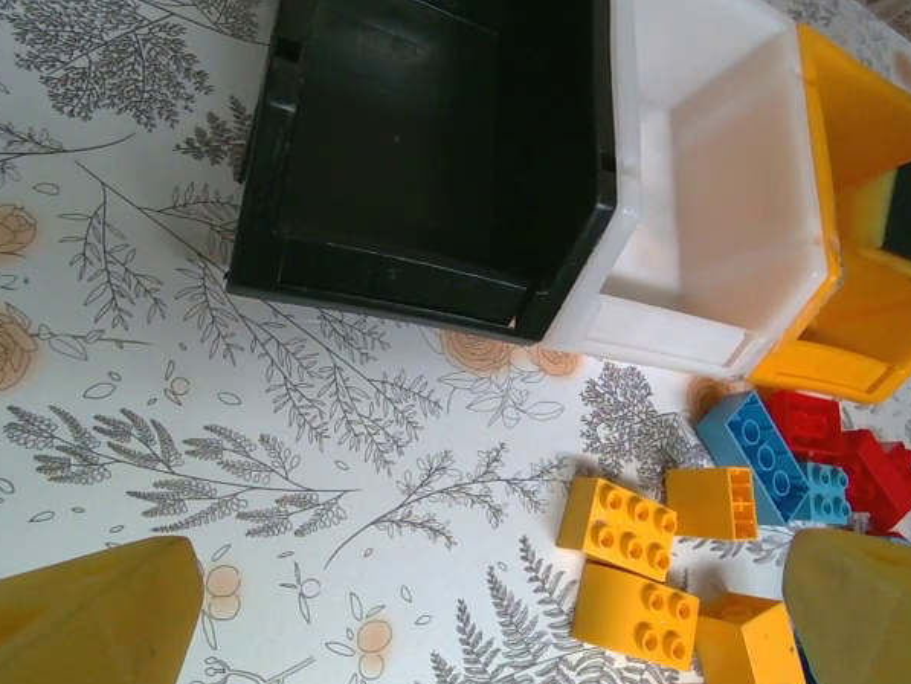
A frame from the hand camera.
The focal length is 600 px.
Input: Tell me whether the white rectangular plastic bin at pixel (707, 263) sits left of the fingers. (Y/N)
Output: N.
Input: Tell me whether the blue studded plastic brick at pixel (740, 435) sits left of the fingers. (Y/N)
Output: N.
Input: Tell me whether the black rectangular plastic bin at pixel (432, 173) sits left of the fingers. (Y/N)
Output: Y.
Input: Is the black rectangular plastic bin at pixel (432, 173) still farther away than 10 cm along the line the tool tip is pointing? (Y/N)
Output: Y.
Input: How far ahead of your fingertips is the blue studded plastic brick at pixel (740, 435), counting only the way the gripper faces? (Unit: centimetres)
Output: 18.1 cm.
Input: How far forward, along the gripper's axis, is the white rectangular plastic bin at pixel (707, 263) from the tips of the jaws? (Unit: centimetres)
Output: 23.3 cm.
Input: In the wrist cam view, is the black rectangular plastic bin at pixel (432, 173) up or down from where the gripper points, and by how much? (Unit: centimetres)
Output: Up 2.3 cm.
